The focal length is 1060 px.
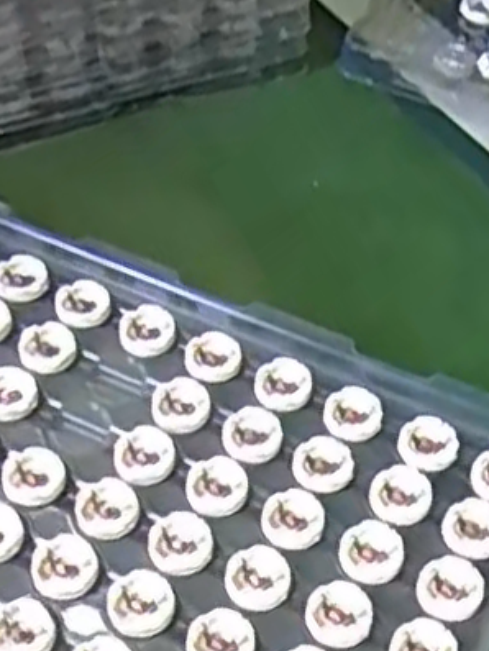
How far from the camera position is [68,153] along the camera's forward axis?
55.5 centimetres

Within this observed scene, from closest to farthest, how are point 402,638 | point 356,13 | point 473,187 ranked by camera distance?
point 402,638 → point 473,187 → point 356,13

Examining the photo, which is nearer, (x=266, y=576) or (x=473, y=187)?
(x=266, y=576)

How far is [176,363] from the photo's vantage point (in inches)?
17.22

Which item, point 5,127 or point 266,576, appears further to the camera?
point 5,127

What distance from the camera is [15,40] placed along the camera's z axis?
51.3 cm

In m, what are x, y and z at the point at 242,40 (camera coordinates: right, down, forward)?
(-0.001, -0.145, 0.566)

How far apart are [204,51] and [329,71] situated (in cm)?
7.0

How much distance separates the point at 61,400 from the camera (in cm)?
42.7

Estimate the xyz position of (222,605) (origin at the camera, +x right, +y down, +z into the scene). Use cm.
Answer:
(-0.8, 9.9, 36.4)

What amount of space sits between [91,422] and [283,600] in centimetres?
10.9

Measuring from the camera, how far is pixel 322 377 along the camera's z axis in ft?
1.42

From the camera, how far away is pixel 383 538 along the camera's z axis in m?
0.38

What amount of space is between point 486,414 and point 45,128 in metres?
0.27

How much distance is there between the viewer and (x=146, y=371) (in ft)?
1.43

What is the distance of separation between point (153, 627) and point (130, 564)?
0.03 metres

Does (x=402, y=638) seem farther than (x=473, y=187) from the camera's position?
No

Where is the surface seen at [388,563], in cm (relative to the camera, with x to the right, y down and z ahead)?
(5.2, 8.7, 37.6)

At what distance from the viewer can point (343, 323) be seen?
1.483ft

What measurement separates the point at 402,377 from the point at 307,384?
0.04 metres

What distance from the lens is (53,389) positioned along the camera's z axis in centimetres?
43.1

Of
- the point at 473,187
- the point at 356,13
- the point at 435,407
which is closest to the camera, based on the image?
the point at 435,407

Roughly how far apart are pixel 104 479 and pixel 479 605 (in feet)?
0.48
